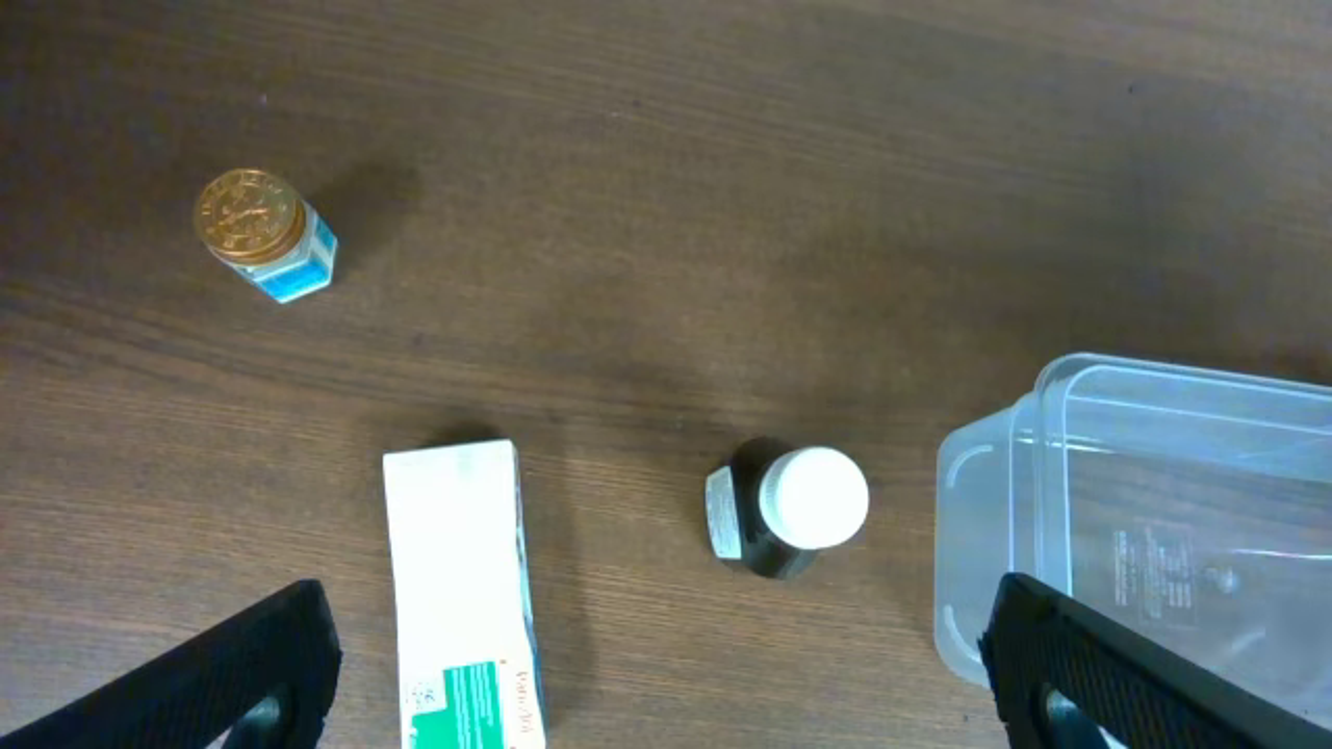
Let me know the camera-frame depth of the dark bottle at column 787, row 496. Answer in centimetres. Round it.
approx. 20 centimetres
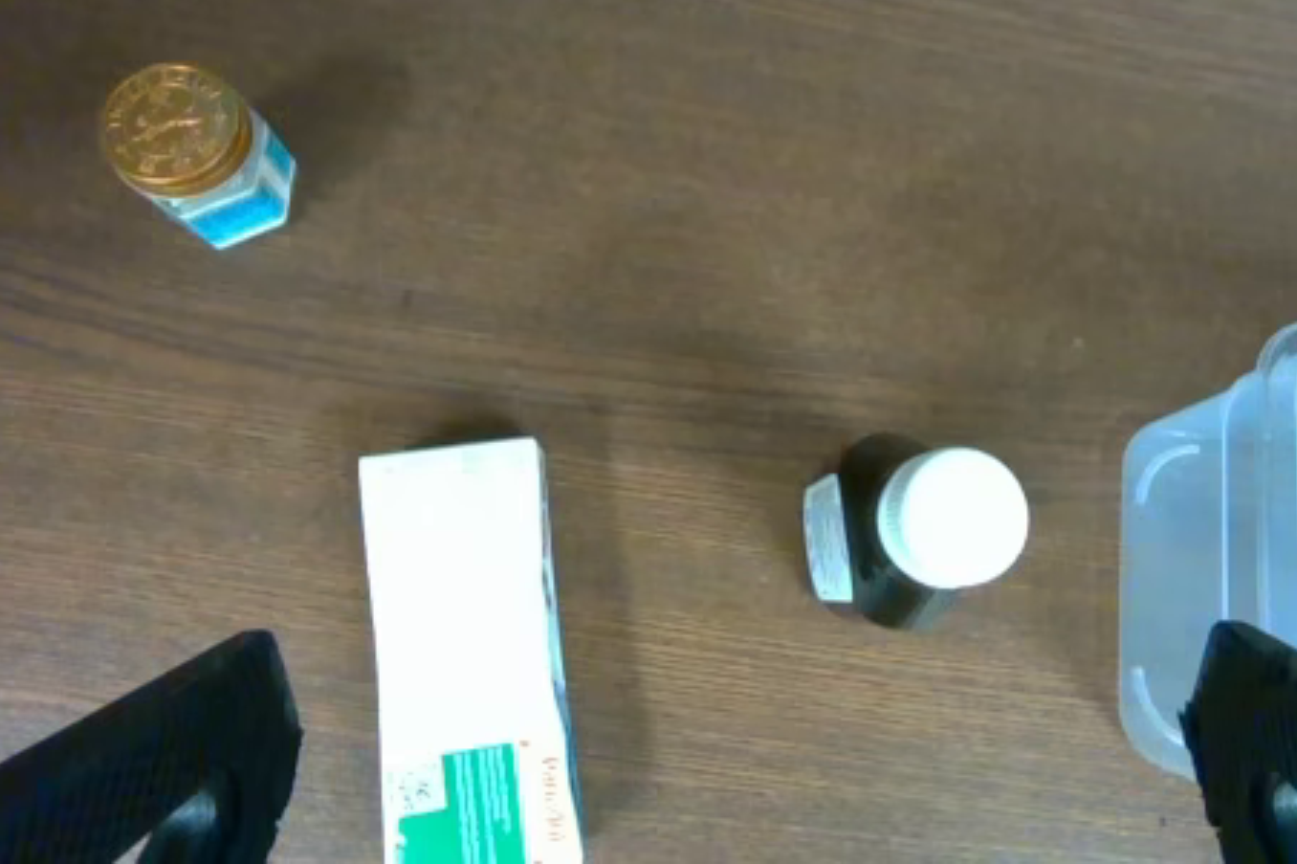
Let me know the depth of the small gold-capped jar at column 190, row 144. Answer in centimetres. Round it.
approx. 27 centimetres
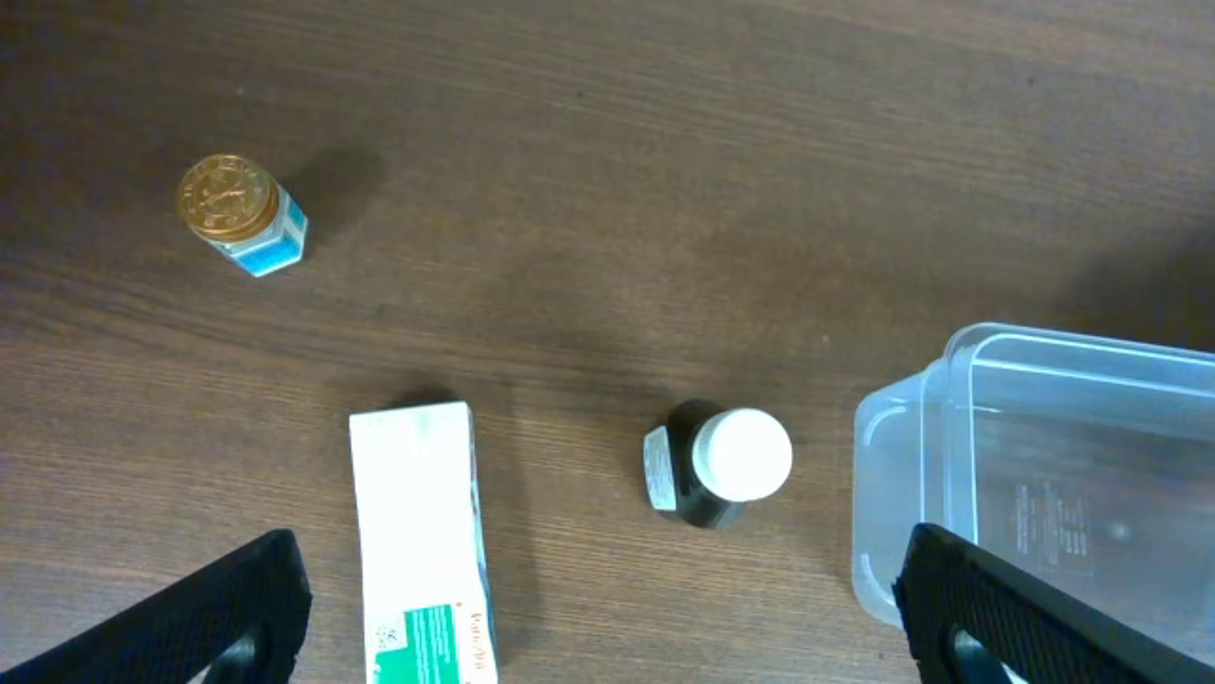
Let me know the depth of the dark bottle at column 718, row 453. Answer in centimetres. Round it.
approx. 20 centimetres
